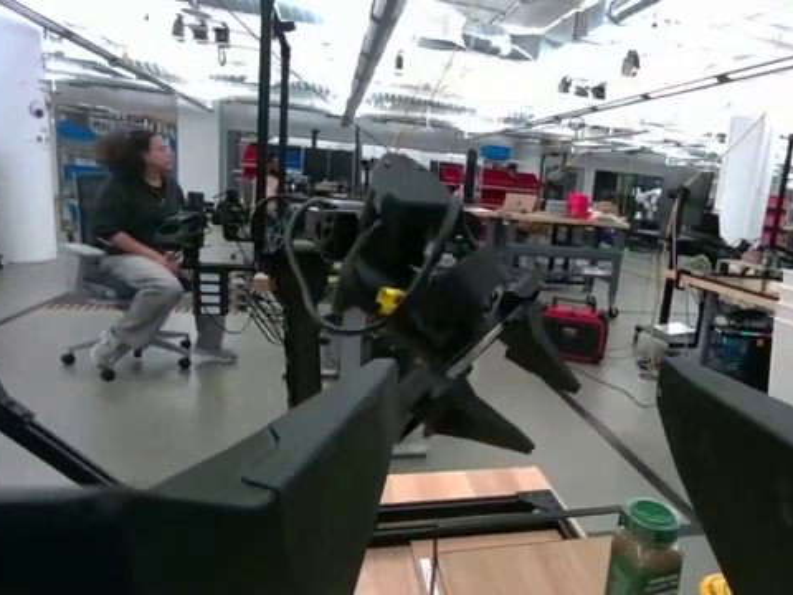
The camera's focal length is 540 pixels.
How far is the lid located at x=650, y=519 from me, looking through this camera? ~42.4 cm.
How far is the green jar located at x=646, y=554 from me, looking through this camera? ~41.5 cm.
Horizontal alignment with the lid located at x=650, y=519 requires moving which way, left or right? Right.
Is the green jar located at x=646, y=554 found on the right side of the jaws from the camera's view? Yes.
